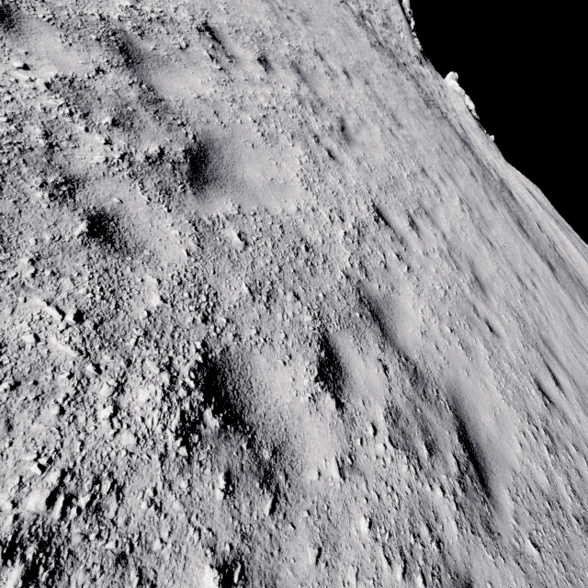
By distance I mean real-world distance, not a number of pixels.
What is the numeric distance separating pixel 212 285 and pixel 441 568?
267 centimetres

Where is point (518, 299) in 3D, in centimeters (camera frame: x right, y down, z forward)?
(547, 12, 716)

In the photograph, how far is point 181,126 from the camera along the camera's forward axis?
126 inches

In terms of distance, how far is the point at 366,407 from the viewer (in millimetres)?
2549

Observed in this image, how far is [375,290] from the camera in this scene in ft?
12.1

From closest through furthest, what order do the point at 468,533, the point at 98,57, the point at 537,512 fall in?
the point at 468,533 → the point at 98,57 → the point at 537,512

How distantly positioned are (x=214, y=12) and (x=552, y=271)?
1399 centimetres

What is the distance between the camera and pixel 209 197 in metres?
2.83

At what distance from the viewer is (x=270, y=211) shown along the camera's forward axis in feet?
10.9

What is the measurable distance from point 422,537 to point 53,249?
3.18m

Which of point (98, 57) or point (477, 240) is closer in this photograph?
point (98, 57)

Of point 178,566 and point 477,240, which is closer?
point 178,566

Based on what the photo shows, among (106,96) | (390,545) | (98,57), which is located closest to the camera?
(390,545)

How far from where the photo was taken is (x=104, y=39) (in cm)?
323

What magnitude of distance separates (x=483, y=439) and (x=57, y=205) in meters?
4.57

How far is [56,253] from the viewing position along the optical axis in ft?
5.76

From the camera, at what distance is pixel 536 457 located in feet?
12.5

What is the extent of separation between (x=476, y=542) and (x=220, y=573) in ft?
7.46

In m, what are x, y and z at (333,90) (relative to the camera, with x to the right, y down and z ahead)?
(0.94, -4.88, 7.04)

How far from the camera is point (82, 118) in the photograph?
2449mm

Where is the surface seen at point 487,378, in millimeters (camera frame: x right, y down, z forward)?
(2731, 1200, 4152)

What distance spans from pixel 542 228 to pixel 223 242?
21.4 metres
